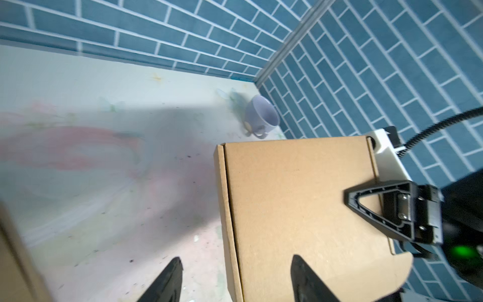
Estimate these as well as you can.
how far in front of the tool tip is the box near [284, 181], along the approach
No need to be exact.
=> 4 inches
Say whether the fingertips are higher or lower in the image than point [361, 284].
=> higher
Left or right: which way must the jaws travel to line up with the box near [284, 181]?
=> right
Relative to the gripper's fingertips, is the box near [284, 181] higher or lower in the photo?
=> higher
